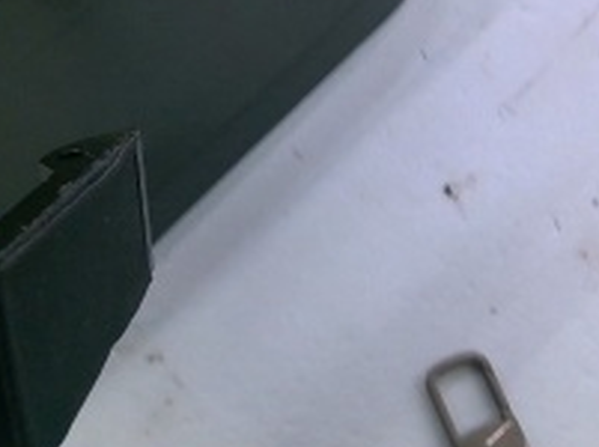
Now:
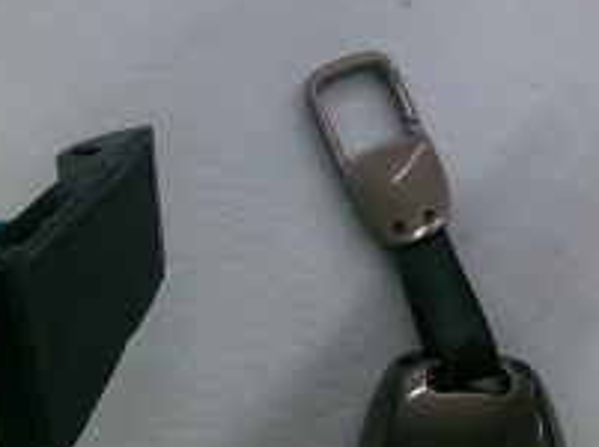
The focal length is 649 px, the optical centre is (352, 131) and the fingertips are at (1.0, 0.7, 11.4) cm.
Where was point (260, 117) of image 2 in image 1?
[393, 398]
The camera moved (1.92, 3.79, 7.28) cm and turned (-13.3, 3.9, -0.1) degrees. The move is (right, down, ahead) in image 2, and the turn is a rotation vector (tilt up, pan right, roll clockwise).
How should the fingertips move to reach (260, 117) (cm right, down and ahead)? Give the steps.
Match in image 1: (393, 398)
Lens distortion: small
With the camera's turn undone = (393, 398) rotated by (13.3, -3.9, 0.1) degrees = (347, 234)
Shift in y = 234 - 117 = 117 px
Pixels from centre = 234 - 131 = 103 px
Depth = (focal length * move down - pixels from centre * move ahead) / shift = (649 * 3.79 - 103 * 7.28) / 117 = (2459.71 - 749.84) / 117 = 1709.87 / 117 = 14.6 cm
Right of the camera = (x - centre x) * depth / focal length = (260 - 352) * 14.6 / 649 = -2.1 cm
Down from the camera = (y - centre y) * depth / focal length = (117 - 131) * 14.6 / 649 = -0.3 cm
From the fingertips = (right, down, depth) - fingertips = (-2.1, -0.3, 14.6) - (1.0, 0.7, 11.4) = (-3.1, -1.0, 3.2) cm
If I closed now, would that point be between the fingertips? no
